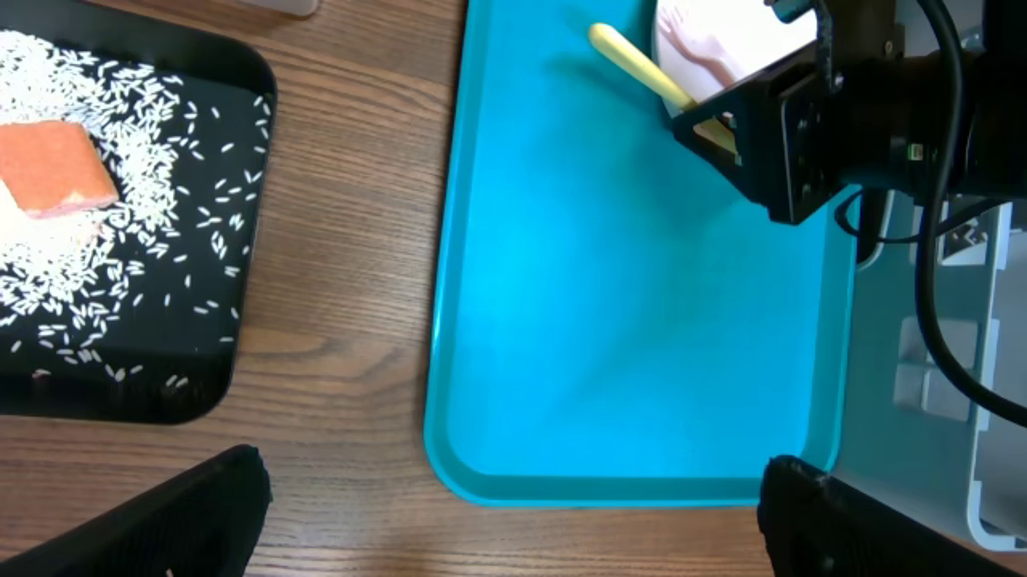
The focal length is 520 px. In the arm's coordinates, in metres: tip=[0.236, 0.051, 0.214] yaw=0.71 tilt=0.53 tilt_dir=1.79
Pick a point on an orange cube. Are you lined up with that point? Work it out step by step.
Orange cube: at (56, 167)
Where the gripper would land: (412, 349)
Offset right in the picture ≈ -0.167 m
Offset up in the picture ≈ 0.091 m
Picture right, in the arm's axes = (cos(yaw), sin(yaw)) = (cos(0.71), sin(0.71)) = (0.758, 0.652)
Picture up, in the arm's axes = (-sin(yaw), cos(yaw)) = (-0.652, 0.758)
Move = offset right × picture right + offset up × picture up = -0.167 × (0.758, 0.652) + 0.091 × (-0.652, 0.758) = (-0.186, -0.040) m
New position = tip + move = (0.236, 0.051) + (-0.186, -0.040) = (0.050, 0.011) m
Distance to move = √((-0.186)² + (-0.040)²) = 0.190 m
Lined up (within 0.02 m)? 0.190 ≥ 0.02, so no
